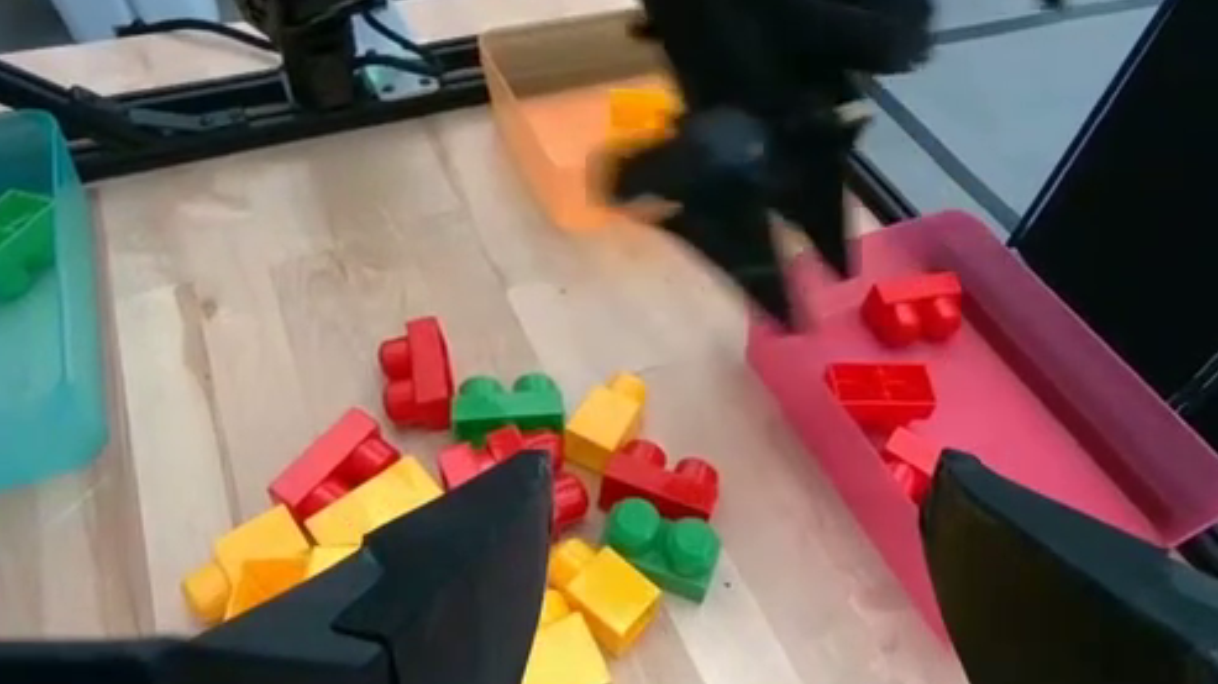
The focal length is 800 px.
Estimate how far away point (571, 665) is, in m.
0.372
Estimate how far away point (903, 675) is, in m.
0.415
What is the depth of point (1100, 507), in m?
0.489
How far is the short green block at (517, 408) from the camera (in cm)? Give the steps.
Physical span ≈ 6.1 cm
Edges: (452, 412), (561, 407)
Apparent span = √((561 - 452)² + (412 - 407)²) = 109 px
Depth = focal length × physical span / apparent span = 800 × 6.1 / 109 = 44.8 cm
